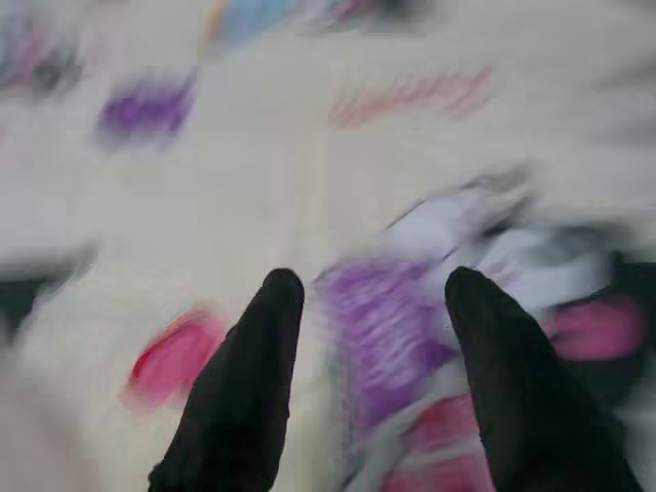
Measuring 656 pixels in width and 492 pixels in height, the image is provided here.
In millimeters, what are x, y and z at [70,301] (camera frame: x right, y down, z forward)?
(-198, 43, 315)

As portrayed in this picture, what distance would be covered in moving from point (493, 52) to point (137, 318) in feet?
1.164

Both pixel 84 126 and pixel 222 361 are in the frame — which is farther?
pixel 84 126

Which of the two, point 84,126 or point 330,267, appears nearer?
point 330,267

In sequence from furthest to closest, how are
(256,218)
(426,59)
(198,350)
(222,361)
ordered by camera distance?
(426,59) → (256,218) → (198,350) → (222,361)

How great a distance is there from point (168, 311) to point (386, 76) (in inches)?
10.58

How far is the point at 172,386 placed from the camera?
25.6 cm

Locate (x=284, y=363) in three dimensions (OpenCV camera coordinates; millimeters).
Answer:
(-9, 22, 77)

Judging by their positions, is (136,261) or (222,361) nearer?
(222,361)

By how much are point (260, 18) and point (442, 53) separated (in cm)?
22.9

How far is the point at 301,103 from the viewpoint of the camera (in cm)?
38.3

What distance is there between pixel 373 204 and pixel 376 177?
26 mm

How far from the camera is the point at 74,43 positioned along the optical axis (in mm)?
587

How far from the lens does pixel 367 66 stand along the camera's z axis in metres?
0.389

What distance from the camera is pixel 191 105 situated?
0.422 m

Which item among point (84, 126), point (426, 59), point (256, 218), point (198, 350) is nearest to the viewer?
point (198, 350)

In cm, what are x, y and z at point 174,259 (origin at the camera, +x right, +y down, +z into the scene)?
(-11.6, 1.0, 30.9)

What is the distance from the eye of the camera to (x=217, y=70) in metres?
0.445

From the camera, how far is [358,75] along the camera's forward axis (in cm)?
38.4

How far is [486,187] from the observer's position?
0.902 feet

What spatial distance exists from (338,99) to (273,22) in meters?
0.174

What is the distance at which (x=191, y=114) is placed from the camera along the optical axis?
41.4 cm

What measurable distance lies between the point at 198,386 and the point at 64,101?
1.793 ft
